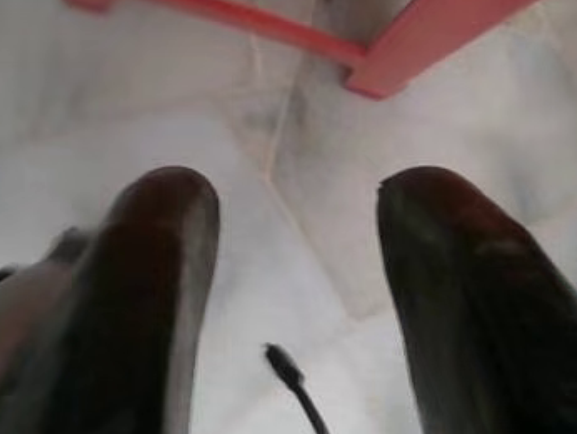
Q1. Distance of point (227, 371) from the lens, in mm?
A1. About 666 millimeters.

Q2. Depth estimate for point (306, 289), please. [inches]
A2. Point (306, 289) sits about 26.2 inches away.

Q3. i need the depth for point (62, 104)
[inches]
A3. Its depth is about 23.9 inches.

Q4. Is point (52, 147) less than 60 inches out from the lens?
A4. Yes.

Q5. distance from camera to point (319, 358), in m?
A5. 0.677 meters or so.

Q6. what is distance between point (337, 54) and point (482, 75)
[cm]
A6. Estimated: 21.5 centimeters.

